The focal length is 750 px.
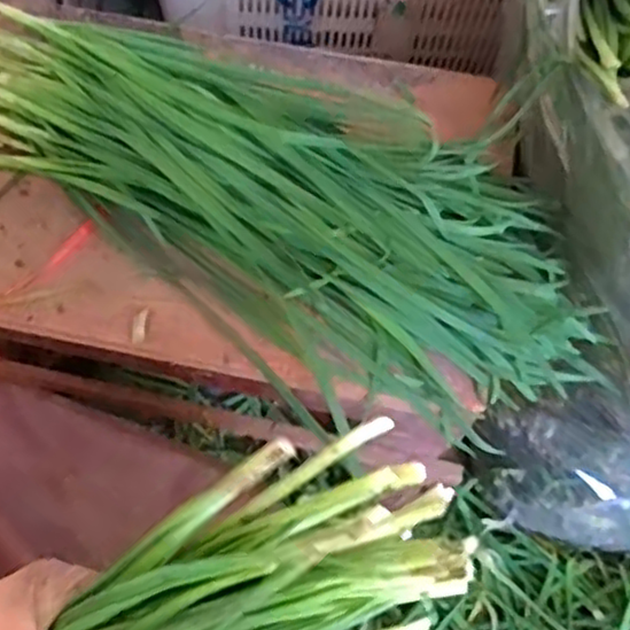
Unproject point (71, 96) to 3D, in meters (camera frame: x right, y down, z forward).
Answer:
(-0.176, -0.157, 0.535)

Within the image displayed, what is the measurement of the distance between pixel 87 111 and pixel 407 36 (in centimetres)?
55.5

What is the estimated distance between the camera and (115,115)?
1.743ft

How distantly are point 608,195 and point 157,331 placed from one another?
316 mm

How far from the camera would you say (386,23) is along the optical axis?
94.2 centimetres

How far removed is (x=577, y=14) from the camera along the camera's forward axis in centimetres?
45.8

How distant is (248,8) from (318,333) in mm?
546

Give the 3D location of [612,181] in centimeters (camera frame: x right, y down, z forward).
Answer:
(17.7, -7.9, 45.6)

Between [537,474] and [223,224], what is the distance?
0.40 meters

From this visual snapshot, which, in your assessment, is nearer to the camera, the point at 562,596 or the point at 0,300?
the point at 0,300

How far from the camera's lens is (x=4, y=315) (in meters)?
0.54

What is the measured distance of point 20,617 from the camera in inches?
11.63

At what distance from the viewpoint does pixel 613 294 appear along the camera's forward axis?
495mm

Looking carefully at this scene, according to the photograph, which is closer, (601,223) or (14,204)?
(601,223)

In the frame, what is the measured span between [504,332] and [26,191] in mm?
386

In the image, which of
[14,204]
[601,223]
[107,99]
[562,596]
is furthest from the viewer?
[562,596]

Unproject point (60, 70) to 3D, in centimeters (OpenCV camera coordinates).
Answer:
(-18.9, -18.1, 54.9)

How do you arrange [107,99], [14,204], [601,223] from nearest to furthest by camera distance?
[601,223]
[107,99]
[14,204]

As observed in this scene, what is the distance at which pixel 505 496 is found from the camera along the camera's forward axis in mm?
774

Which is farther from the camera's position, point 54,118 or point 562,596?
point 562,596

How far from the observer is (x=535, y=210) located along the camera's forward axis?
21.88 inches

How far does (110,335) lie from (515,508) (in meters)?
0.47

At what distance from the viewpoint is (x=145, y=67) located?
54.3 cm
